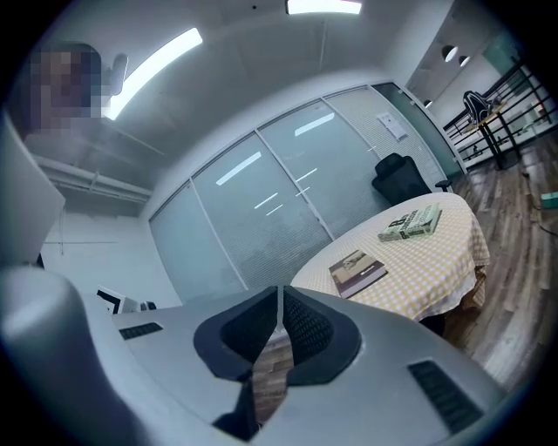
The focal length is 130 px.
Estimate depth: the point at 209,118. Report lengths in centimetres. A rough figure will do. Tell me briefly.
The point at 209,118 appears at a camera distance of 159 centimetres.
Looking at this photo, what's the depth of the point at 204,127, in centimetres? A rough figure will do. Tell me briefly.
The depth of the point at 204,127 is 159 centimetres.
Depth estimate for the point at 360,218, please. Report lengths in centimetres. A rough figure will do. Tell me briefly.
The depth of the point at 360,218 is 130 centimetres.
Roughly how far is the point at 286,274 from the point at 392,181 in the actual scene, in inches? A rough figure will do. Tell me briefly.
Measured point to point, the point at 286,274 and the point at 392,181 are 59 inches apart.
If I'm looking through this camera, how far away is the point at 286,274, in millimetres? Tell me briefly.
The z-distance from the camera to the point at 286,274 is 1353 millimetres.
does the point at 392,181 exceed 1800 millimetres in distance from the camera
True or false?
False.
